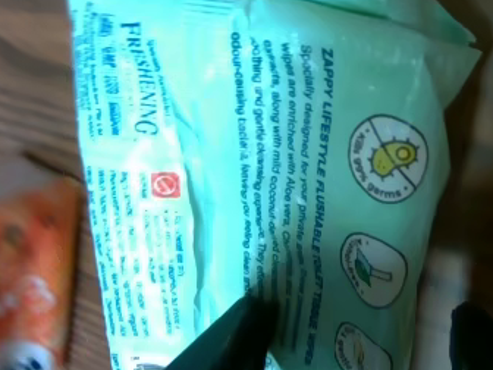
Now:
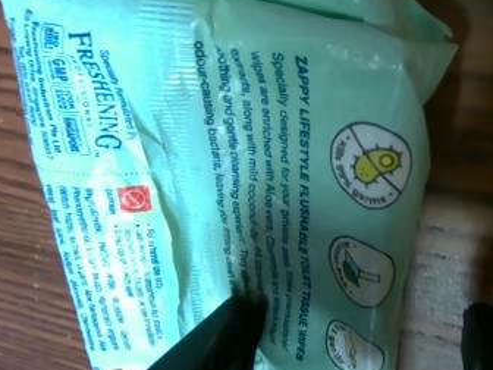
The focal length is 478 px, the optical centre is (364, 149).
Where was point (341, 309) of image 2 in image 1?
moved
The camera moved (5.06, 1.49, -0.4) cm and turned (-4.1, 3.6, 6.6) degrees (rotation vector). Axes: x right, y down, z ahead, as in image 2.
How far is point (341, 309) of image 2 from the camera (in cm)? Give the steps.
In image 1: it moved, so can't triangulate
Depth ≈ 8.9 cm
